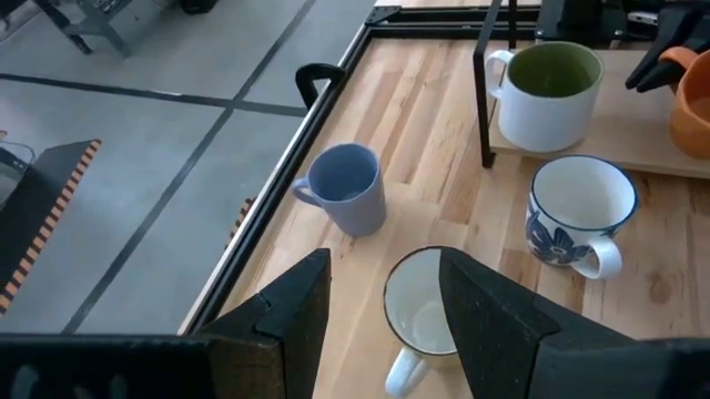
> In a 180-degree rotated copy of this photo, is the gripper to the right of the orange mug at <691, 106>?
yes
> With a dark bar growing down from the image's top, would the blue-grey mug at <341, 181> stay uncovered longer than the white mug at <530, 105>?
yes
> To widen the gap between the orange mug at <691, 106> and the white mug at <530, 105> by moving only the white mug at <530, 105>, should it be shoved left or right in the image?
left
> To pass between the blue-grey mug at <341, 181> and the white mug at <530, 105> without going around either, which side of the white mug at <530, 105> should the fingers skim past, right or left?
left
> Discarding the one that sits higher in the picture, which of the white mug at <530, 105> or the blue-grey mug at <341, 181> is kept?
the blue-grey mug
